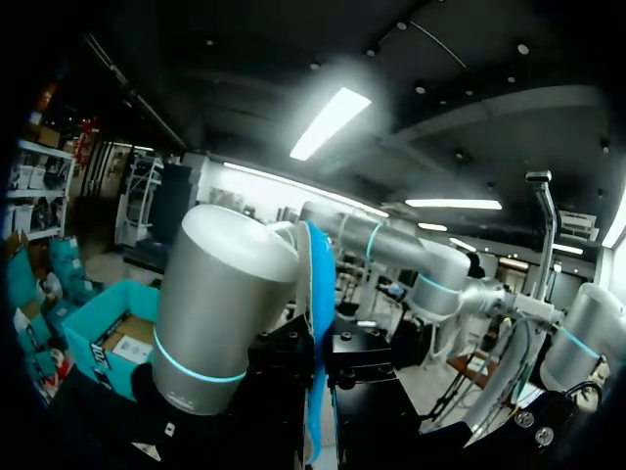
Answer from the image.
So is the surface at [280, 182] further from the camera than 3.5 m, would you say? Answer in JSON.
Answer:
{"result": true}
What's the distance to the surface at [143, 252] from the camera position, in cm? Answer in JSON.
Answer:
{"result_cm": 118.1}
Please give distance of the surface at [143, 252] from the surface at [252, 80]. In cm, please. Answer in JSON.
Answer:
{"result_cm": 251.0}
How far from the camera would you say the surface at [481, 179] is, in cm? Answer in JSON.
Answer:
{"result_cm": 277.4}
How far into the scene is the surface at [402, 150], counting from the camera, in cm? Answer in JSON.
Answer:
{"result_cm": 282.6}
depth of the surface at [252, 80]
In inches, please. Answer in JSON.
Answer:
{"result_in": 82.8}
